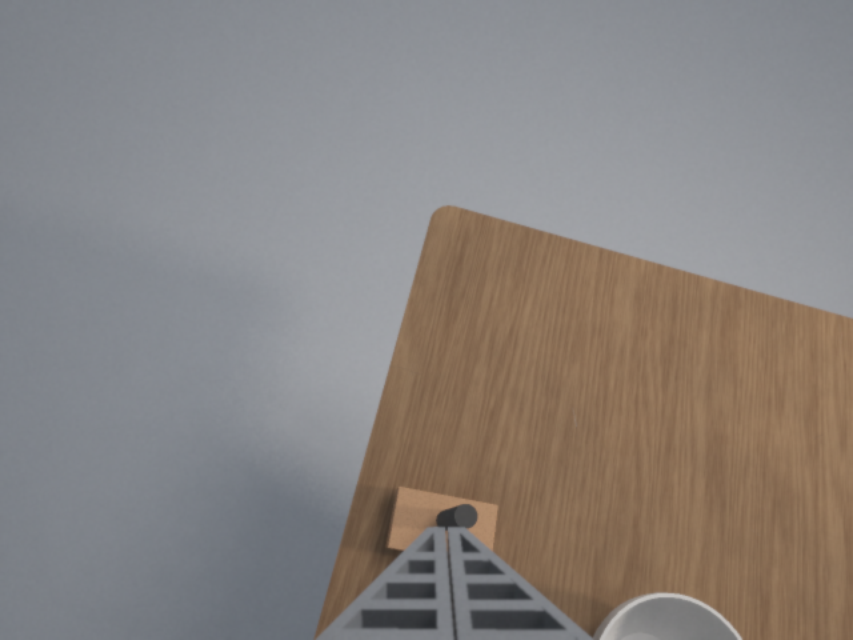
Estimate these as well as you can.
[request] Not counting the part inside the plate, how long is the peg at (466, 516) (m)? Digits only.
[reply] 0.07
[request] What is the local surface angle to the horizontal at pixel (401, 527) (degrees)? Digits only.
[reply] 0
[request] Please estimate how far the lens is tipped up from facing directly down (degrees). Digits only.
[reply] 22
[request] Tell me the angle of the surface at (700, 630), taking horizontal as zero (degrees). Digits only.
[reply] 58
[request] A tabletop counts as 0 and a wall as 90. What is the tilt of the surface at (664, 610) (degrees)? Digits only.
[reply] 55
